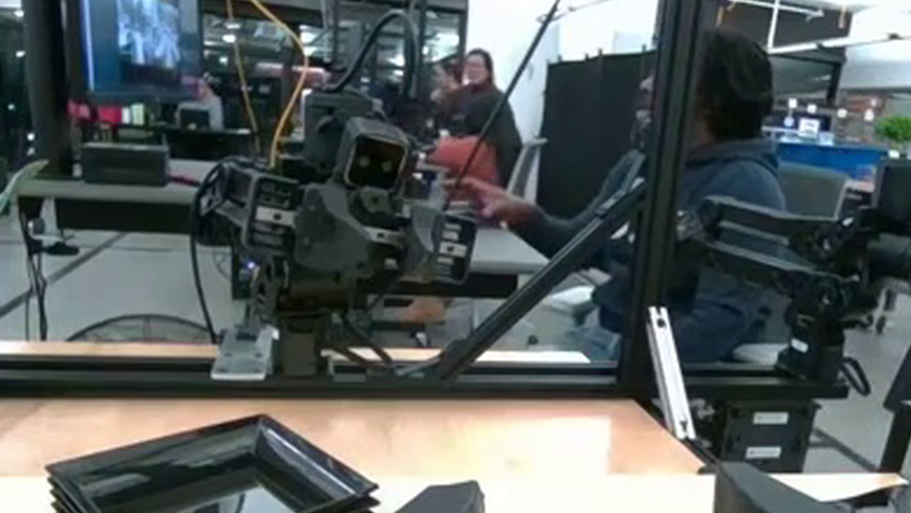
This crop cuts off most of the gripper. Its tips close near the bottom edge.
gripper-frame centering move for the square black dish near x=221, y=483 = 9.7 centimeters left, 5.4 centimeters down
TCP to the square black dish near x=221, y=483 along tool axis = 9.7 centimeters
